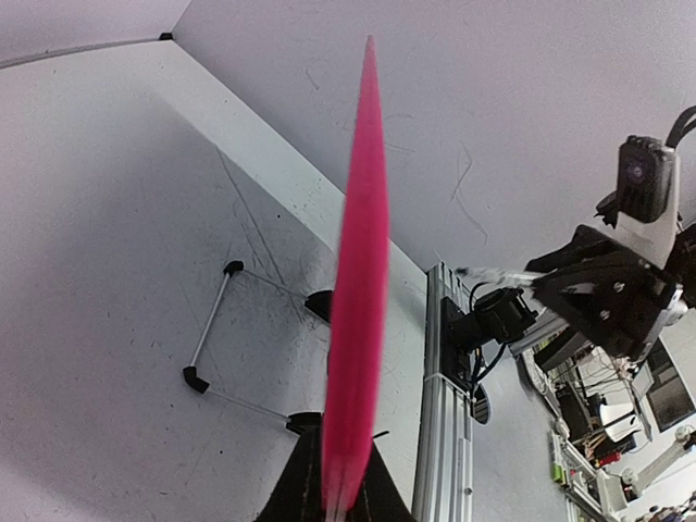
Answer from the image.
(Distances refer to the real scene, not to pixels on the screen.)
Q1. distance between the spot at 526,215 and the spot at 626,482?
A1. Around 921 mm, point to point.

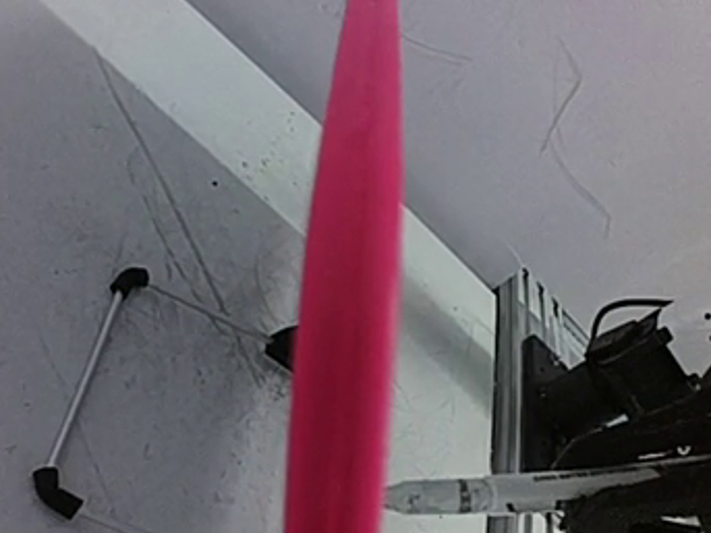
Q2. distance between the spot at 579,337 and the spot at 631,293?
A2. Around 81 mm, point to point.

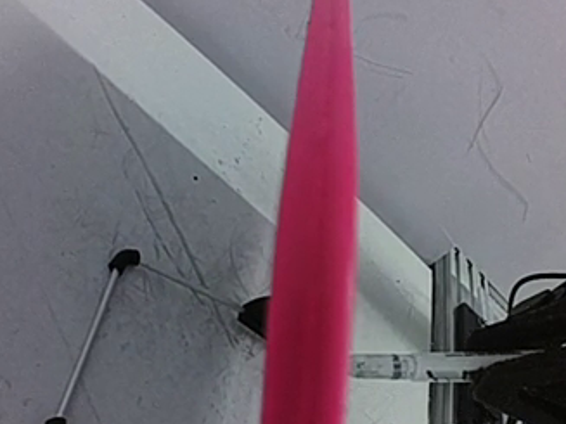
Q3. distance between the spot at 234,348 and the spot at 402,322?
A3. Around 251 mm, point to point.

